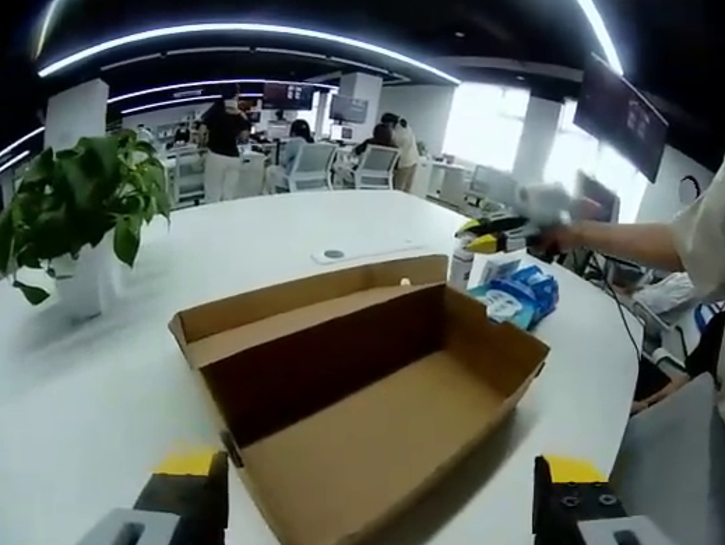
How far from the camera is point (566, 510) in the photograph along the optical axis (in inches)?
1.85

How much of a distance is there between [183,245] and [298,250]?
28.0cm

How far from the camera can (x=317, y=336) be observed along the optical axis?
25.0cm

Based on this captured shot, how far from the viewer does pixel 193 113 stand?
453.5 centimetres

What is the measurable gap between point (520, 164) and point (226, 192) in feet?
13.590

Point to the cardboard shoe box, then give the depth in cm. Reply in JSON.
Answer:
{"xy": [369, 411], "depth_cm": 26.9}

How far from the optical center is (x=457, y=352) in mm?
348

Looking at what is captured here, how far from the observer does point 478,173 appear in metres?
4.239

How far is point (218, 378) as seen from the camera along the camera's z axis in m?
0.196

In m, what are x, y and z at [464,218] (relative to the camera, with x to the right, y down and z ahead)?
(0.378, -0.211, 1.057)

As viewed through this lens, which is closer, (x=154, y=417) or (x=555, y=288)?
(x=154, y=417)

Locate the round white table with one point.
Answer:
(90, 378)

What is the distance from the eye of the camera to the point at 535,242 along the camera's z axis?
0.423 metres

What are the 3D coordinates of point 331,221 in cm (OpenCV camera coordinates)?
(-8.4, -13.9, 79.4)

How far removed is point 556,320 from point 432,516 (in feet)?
1.515

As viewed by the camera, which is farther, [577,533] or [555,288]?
[555,288]

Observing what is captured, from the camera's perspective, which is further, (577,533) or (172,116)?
(172,116)

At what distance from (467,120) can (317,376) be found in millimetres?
5465

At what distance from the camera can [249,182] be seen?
8.860 feet
